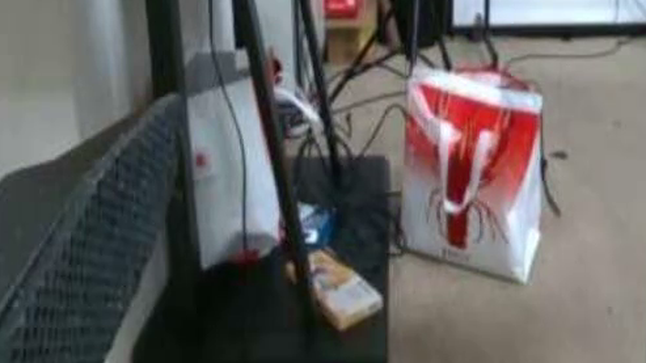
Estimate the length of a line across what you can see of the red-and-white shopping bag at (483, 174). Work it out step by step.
Real span ≈ 29.0 cm
Edge pixels: (403, 170), (540, 177)
Span in the image = √((540 − 403)² + (177 − 170)²) = 137 px
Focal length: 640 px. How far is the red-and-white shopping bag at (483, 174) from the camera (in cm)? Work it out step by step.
Depth = focal length × real span / span in the image = 640 × 29.0 / 137 = 135.5 cm
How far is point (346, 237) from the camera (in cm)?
132.6
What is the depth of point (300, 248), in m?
1.06
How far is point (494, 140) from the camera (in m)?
1.29
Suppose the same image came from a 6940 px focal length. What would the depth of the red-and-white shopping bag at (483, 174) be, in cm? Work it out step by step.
Depth = focal length × real span / span in the image = 6940 × 29.0 / 137 = 1469.1 cm
